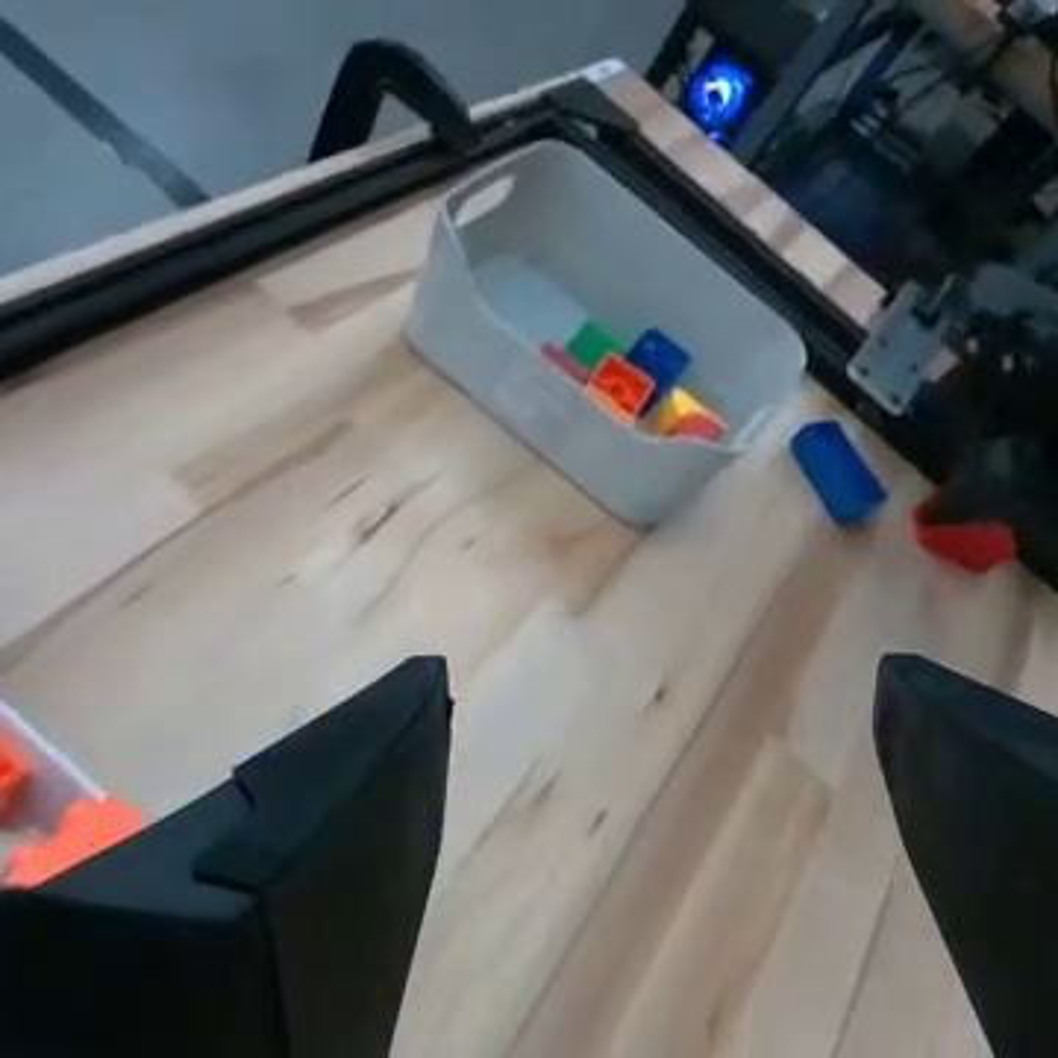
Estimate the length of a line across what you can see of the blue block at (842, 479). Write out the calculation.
Real size ≈ 7.0 cm
Edge pixels: (808, 424), (866, 516)
Apparent size = √((866 − 808)² + (516 − 424)²) = 109 px
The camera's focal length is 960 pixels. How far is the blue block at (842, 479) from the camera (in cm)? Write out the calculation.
Depth = focal length × real size / apparent size = 960 × 7.0 / 109 = 61.7 cm
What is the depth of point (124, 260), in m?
0.440
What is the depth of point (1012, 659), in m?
0.617
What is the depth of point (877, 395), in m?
0.683
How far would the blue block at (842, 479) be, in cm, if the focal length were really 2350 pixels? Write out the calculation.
Depth = focal length × real size / apparent size = 2350 × 7.0 / 109 = 150.9 cm
